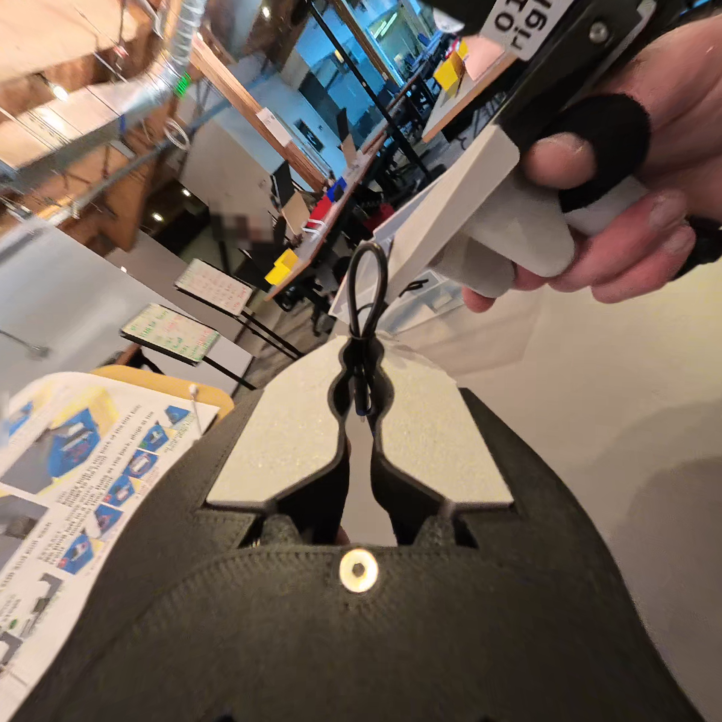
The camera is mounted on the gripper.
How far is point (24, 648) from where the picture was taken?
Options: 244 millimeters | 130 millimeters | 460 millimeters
244 millimeters

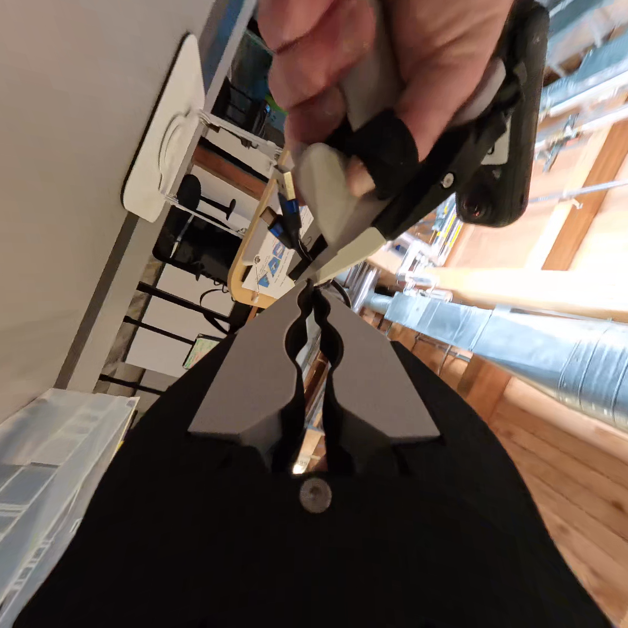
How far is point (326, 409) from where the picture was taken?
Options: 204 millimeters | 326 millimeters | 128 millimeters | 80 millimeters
80 millimeters

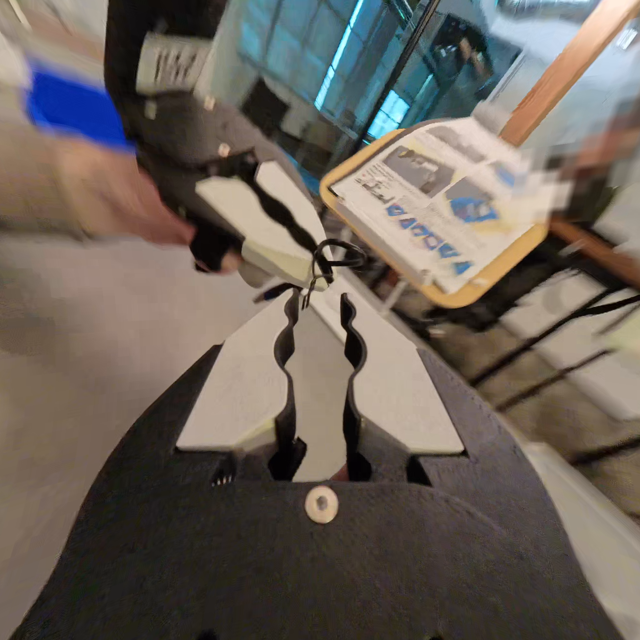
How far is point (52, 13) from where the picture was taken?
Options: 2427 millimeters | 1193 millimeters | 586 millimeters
1193 millimeters

